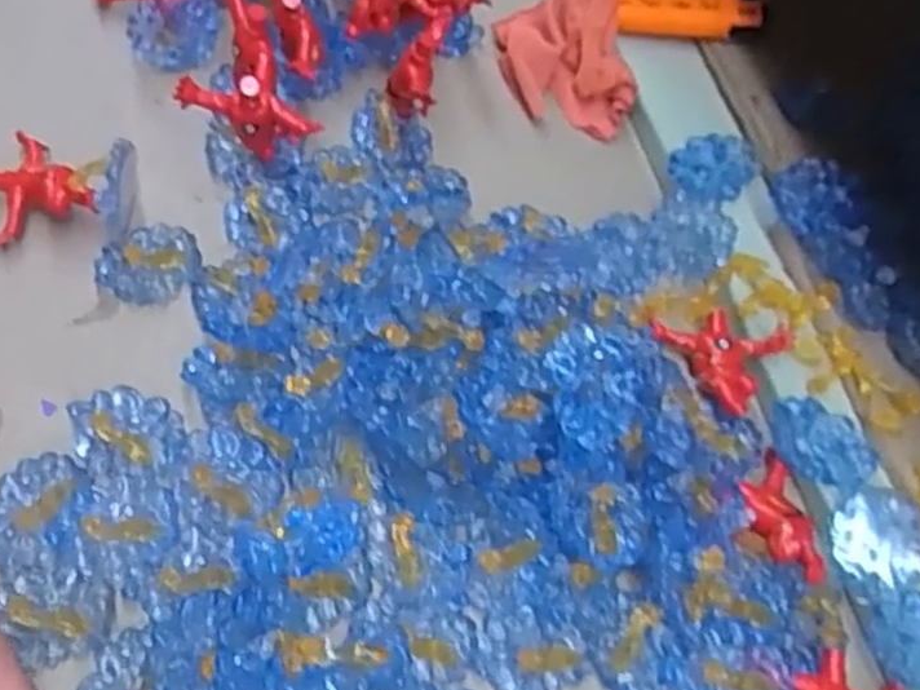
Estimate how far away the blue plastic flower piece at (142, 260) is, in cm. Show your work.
Endpoints: (95, 265), (202, 265)
Actual size ≈ 3.9 cm
Size in the image = 202 - 95 = 107 px
Focal length ≈ 900 px
Distance from the camera = focal length * actual size / size in the image = 900 * 3.9 / 107 = 32.8 cm
